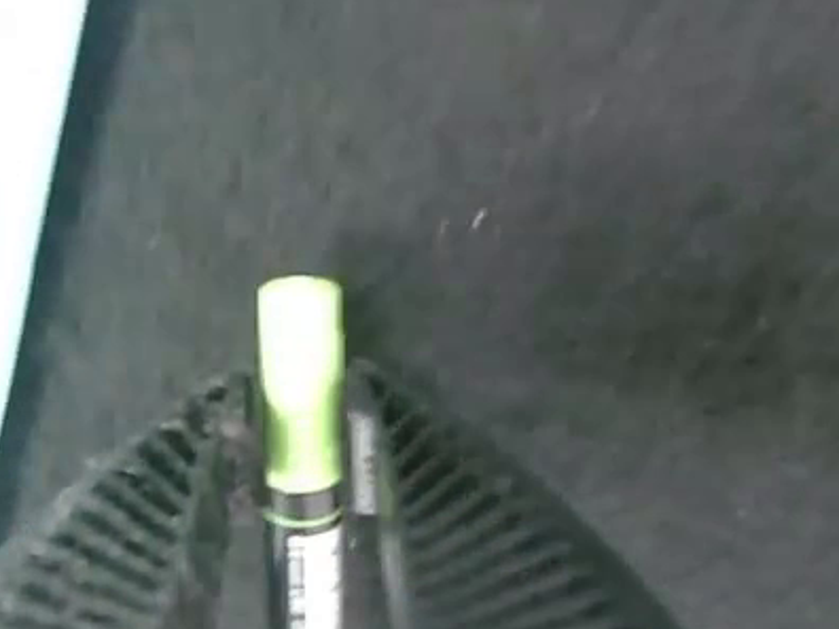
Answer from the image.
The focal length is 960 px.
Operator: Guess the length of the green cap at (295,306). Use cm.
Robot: close to 2.8 cm
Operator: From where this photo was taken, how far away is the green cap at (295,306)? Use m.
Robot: About 0.121 m.
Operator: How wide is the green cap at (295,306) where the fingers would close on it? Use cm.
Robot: Something like 1.0 cm.
